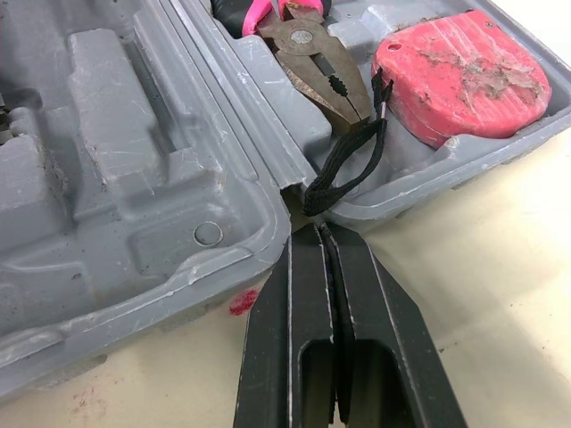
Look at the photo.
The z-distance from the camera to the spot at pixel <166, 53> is 12 cm.
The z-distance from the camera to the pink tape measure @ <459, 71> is 12 cm.
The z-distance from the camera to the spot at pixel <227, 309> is 10 cm.
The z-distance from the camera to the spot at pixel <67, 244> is 9 cm.
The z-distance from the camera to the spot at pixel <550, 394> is 10 cm.
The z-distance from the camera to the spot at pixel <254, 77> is 12 cm.
